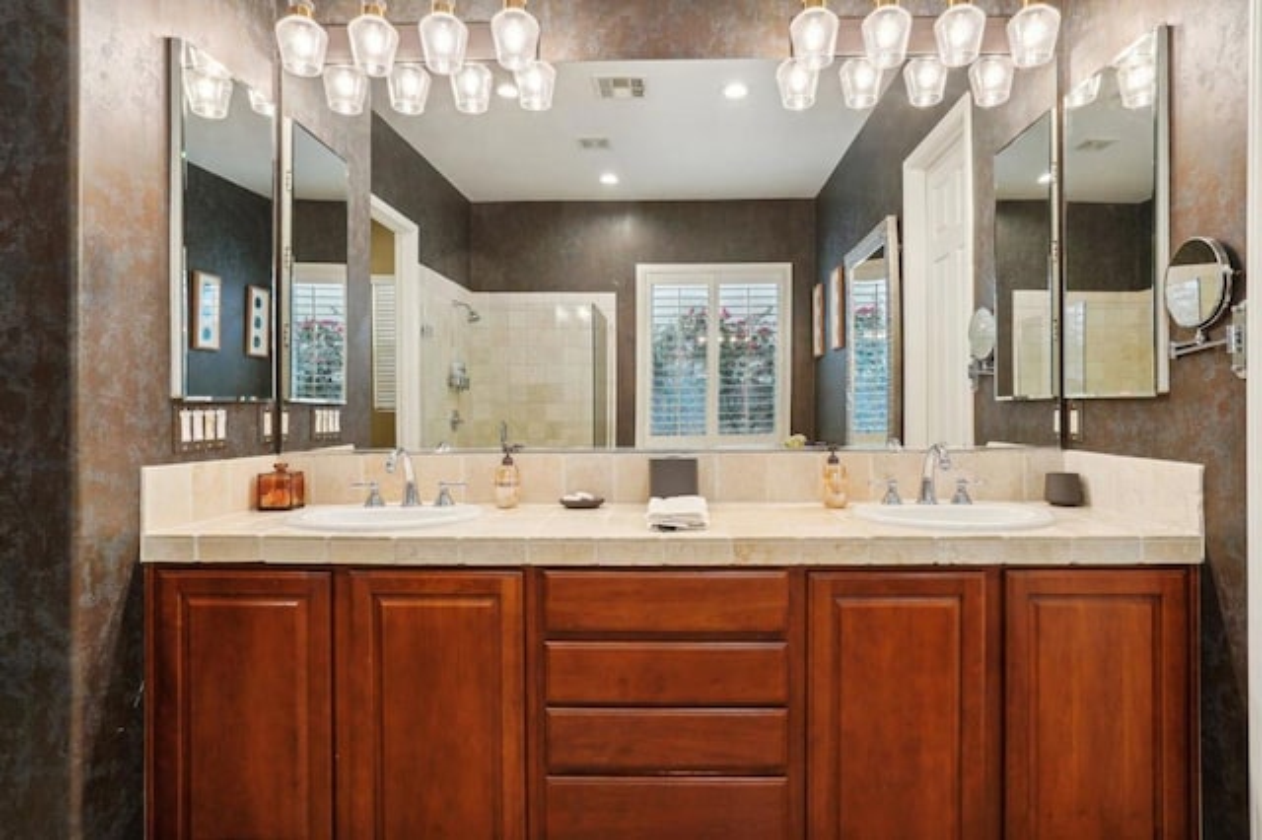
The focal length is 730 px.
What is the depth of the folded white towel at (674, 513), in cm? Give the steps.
Edges: (646, 514), (708, 512)
Physical span ~ 15.4 cm
Span in the image = sqrt((708 - 646)**2 + (514 - 512)**2) = 62 px
Depth = focal length * physical span / span in the image = 730 * 15.4 / 62 = 181.3 cm
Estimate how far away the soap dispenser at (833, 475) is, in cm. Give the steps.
Edges: (833, 448), (835, 508)
Physical span ~ 18.0 cm
Span in the image = sqrt((835 - 833)**2 + (508 - 448)**2) = 60 px
Depth = focal length * physical span / span in the image = 730 * 18.0 / 60 = 219.0 cm
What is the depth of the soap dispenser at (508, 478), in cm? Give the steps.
Edges: (506, 447), (506, 508)
Physical span ~ 18.5 cm
Span in the image = 508 - 447 = 61 px
Depth = focal length * physical span / span in the image = 730 * 18.5 / 61 = 221.4 cm
